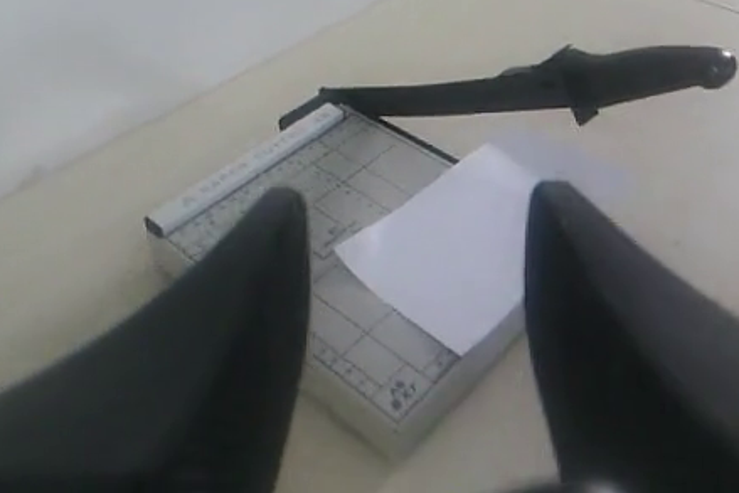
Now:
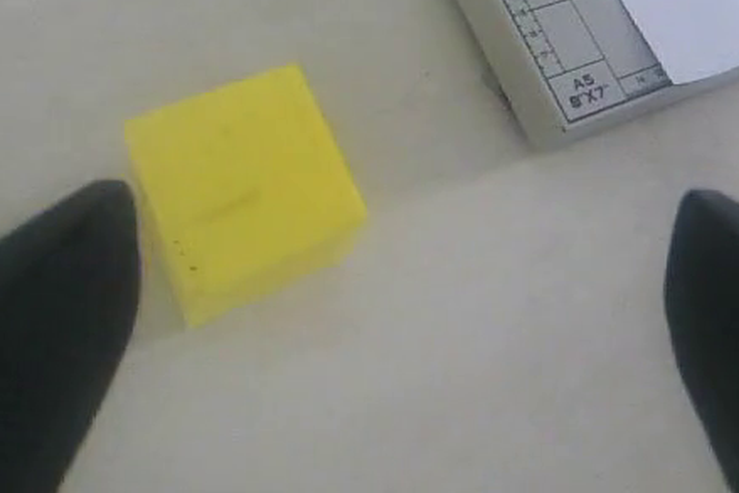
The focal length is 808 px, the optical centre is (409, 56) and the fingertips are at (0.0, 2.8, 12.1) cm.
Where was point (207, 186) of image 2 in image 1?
out of view
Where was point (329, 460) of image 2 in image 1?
out of view
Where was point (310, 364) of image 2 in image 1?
out of view
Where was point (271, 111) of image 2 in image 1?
out of view
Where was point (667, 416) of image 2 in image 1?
out of view
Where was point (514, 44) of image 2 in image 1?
[337, 386]
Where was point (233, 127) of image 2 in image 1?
out of view
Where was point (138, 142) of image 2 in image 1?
out of view
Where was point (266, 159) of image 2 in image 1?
out of view
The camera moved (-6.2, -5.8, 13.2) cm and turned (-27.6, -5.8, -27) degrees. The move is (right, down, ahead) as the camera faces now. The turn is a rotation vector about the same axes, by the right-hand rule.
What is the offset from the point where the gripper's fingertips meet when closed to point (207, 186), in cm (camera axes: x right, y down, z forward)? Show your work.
In image 1: out of view, so can't triangulate
Estimated depth: about 25.6 cm
Right of the camera = (x - centre x) * depth / focal length = (207 - 409) * 25.6 / 808 = -6.4 cm
Down from the camera = (y - centre y) * depth / focal length = (186 - 56) * 25.6 / 808 = 4.1 cm
Offset = (right, down, depth) - fingertips = (-6.4, 4.1, 25.6) - (0.0, 2.8, 12.1) = (-6.4, 1.3, 13.5) cm
Between the fingers? no
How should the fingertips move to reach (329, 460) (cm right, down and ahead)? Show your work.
In image 1: out of view, so can't triangulate
Estimated depth: about 28.5 cm
Right of the camera: about -2.8 cm
Down from the camera: about 14.1 cm
Offset = (right, down, depth) - fingertips = (-2.8, 14.1, 28.5) - (0.0, 2.8, 12.1) = (-2.8, 11.3, 16.4) cm
Between the fingers? no
